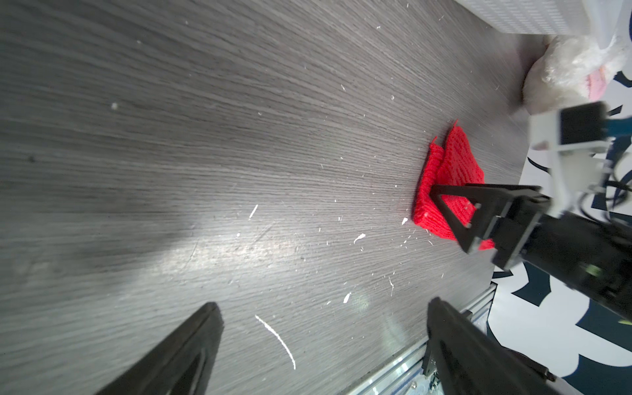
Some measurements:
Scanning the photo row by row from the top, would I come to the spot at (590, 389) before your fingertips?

no

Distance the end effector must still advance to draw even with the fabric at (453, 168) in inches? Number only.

7.6

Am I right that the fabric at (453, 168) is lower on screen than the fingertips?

no

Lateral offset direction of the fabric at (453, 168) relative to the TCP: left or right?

right

